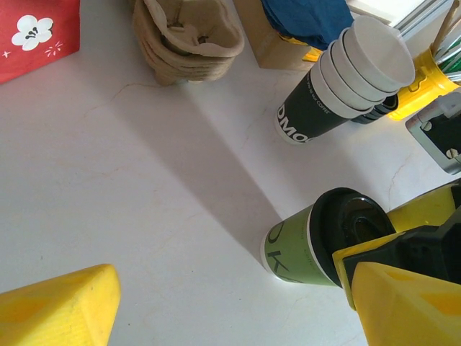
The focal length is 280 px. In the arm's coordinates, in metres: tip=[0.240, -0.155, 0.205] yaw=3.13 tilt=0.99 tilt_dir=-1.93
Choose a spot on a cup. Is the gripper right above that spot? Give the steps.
Cup: at (292, 249)
Spot straight below the gripper: (134, 298)
Offset right in the picture ≈ 0.119 m
Offset up in the picture ≈ 0.040 m
Picture right, in the arm's axes = (cos(yaw), sin(yaw)) = (cos(3.13), sin(3.13)) = (-1.000, 0.012)
Picture up, in the arm's axes = (-sin(yaw), cos(yaw)) = (-0.012, -1.000)
Move = offset right × picture right + offset up × picture up = 0.119 × (-1.000, 0.012) + 0.040 × (-0.012, -1.000) = (-0.119, -0.039) m
Goal = tip + move = (0.240, -0.155) + (-0.119, -0.039) = (0.121, -0.194) m
Distance to move = √((-0.119)² + (-0.039)²) = 0.125 m
Lined up (within 0.02 m)? 0.125 ≥ 0.02, so no
